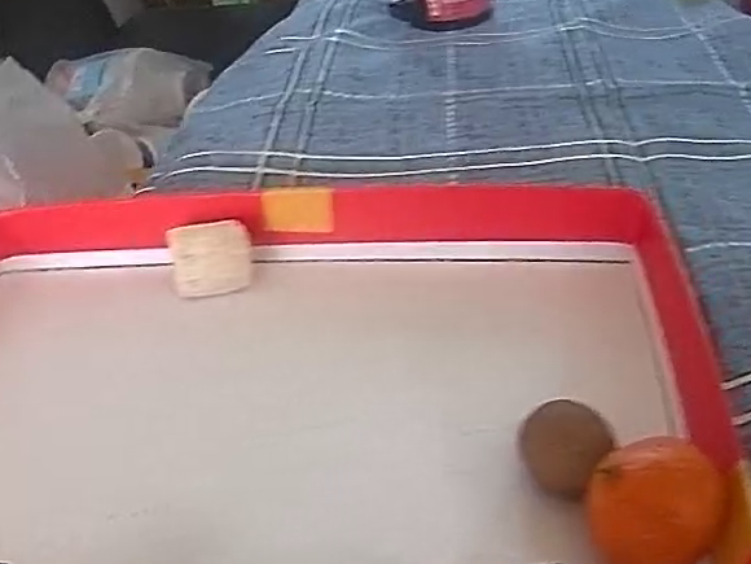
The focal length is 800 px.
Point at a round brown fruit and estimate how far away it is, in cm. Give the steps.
Location: (565, 436)
Edges: (536, 483), (587, 406)
Size in the image = √((587 - 536)² + (483 - 406)²) = 92 px
Physical size ≈ 2.2 cm
Depth = focal length · physical size / size in the image = 800 · 2.2 / 92 = 19.1 cm
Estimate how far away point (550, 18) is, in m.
0.445
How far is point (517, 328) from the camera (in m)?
0.240
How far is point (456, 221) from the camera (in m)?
0.268
